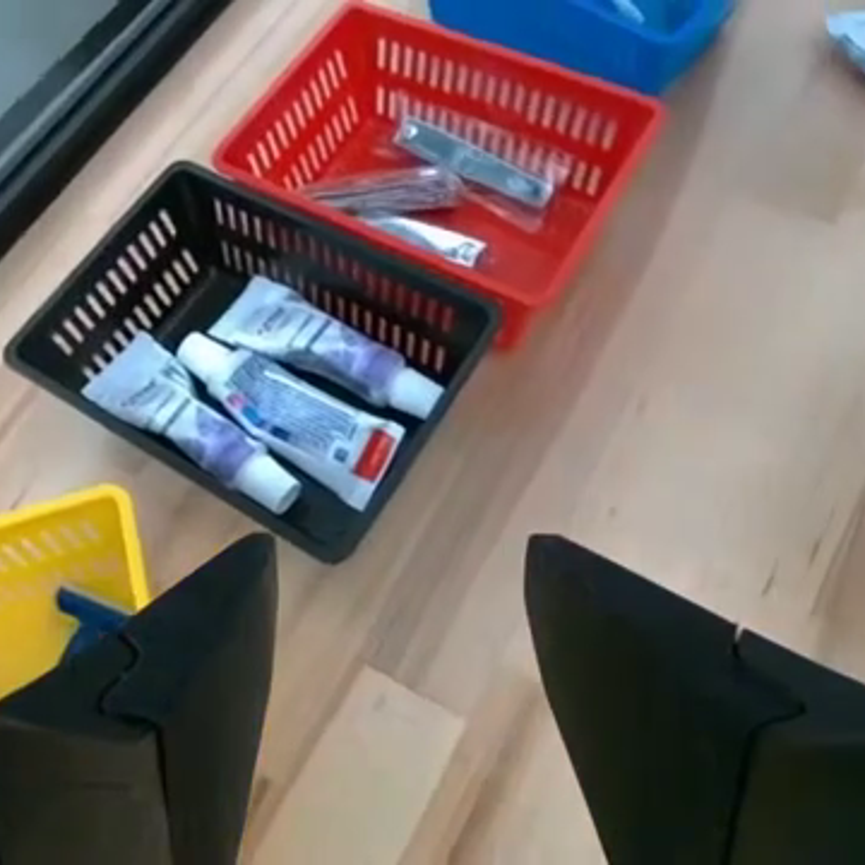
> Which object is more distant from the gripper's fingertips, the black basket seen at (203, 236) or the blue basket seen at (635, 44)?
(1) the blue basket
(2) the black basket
(1)
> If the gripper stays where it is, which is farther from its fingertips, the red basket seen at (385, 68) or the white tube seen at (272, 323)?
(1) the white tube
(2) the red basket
(2)
